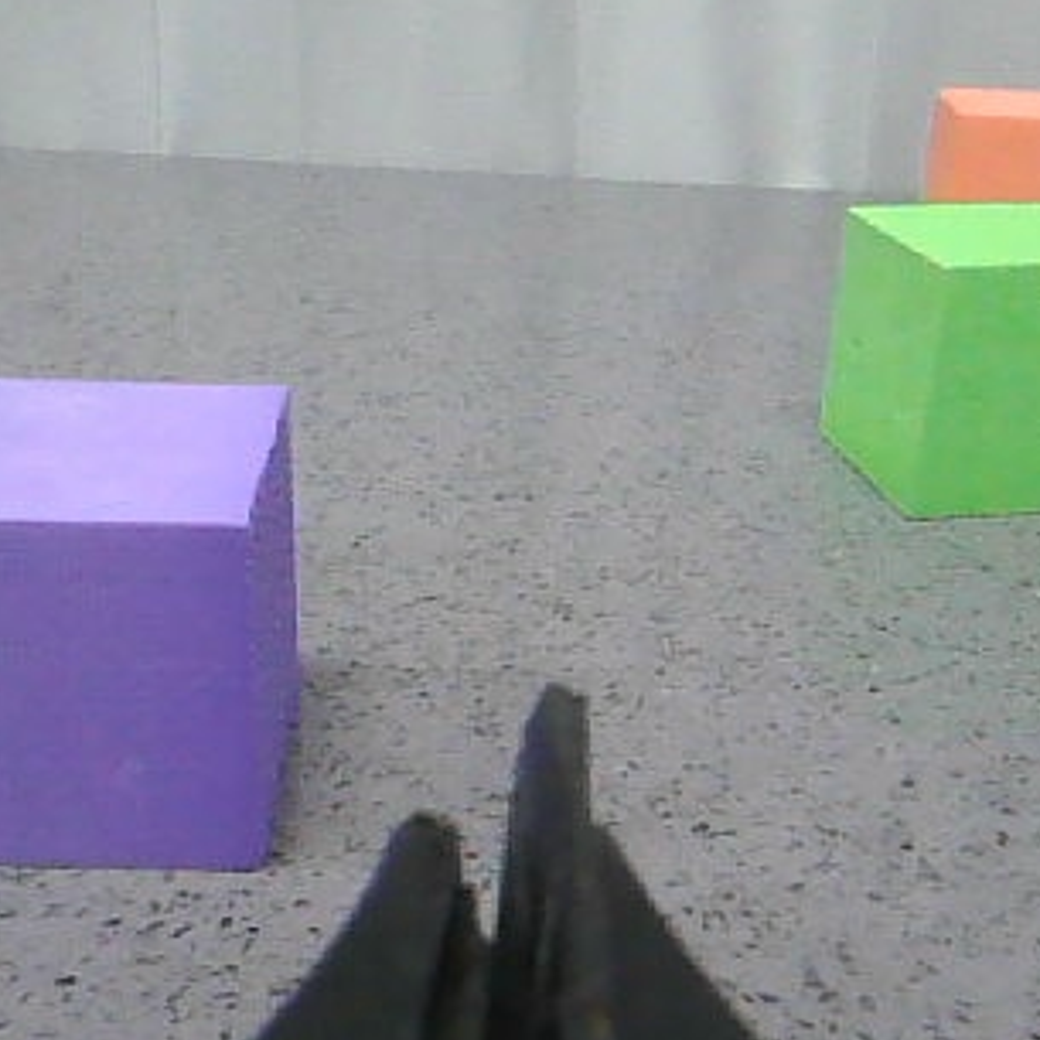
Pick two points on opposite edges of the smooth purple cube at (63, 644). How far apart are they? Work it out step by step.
True size: about 8.2 cm
Opposite edges: (63, 380), (63, 864)
Apparent size = 864 - 380 = 484 px
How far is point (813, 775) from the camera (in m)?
0.293
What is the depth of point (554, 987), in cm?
9.8
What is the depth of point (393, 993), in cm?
9.4
